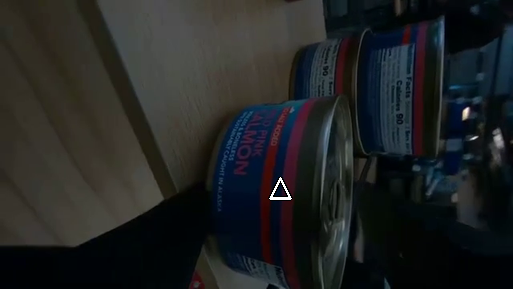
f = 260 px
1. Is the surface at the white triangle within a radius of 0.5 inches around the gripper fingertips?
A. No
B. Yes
A.
